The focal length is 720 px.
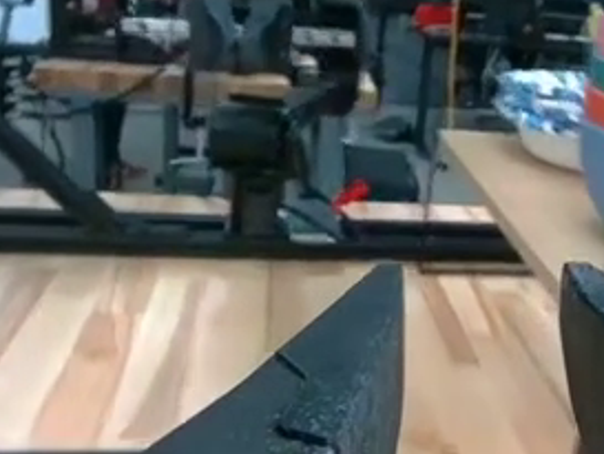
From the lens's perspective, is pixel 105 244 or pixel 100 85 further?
pixel 100 85

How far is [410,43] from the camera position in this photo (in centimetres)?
444.8

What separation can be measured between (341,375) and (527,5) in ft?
14.394

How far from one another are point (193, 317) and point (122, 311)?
5.9cm

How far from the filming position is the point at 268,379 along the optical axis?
2.88 inches

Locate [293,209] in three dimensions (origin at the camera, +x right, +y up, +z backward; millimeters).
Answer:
(-6, 20, -780)

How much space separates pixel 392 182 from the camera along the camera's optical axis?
7.181 ft

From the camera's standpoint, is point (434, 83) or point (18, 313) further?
point (434, 83)

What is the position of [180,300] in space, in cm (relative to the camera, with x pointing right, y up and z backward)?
(-10.2, -6.3, -66.5)

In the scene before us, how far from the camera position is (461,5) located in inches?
160.49

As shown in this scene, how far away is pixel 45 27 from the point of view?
2.036 m

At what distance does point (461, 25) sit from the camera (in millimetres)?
4120

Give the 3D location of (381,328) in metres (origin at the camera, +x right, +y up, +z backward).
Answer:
(0.009, -0.012, -0.083)

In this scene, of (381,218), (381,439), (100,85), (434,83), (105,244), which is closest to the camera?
(381,439)

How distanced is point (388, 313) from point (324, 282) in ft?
2.031

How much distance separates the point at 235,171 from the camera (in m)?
0.715

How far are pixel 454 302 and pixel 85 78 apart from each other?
1.301m

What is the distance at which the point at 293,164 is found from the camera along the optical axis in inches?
27.89

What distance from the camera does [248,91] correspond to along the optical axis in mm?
686

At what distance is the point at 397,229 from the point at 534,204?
324mm

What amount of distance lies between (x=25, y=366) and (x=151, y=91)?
48.11 inches

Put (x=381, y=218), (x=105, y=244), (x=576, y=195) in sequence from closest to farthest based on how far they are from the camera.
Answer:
(x=576, y=195) < (x=105, y=244) < (x=381, y=218)

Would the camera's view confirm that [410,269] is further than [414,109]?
No
